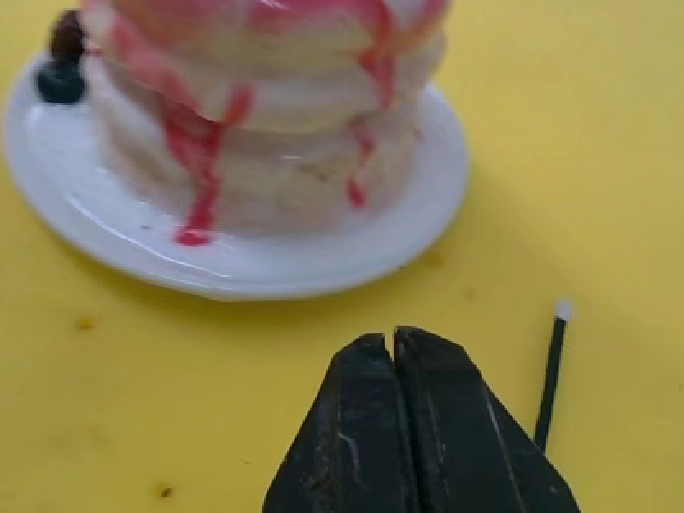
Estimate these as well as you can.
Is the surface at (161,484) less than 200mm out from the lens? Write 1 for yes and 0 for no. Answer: 1
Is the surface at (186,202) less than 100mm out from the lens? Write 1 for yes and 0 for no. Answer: 0
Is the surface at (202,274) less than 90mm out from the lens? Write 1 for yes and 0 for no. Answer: 0
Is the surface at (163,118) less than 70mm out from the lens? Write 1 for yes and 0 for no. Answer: 0
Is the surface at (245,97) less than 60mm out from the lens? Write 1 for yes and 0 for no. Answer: 0
